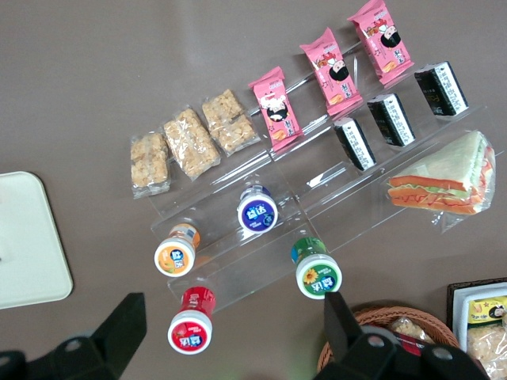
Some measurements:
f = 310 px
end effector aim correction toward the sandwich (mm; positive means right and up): [227, 41]
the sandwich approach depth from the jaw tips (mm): 190
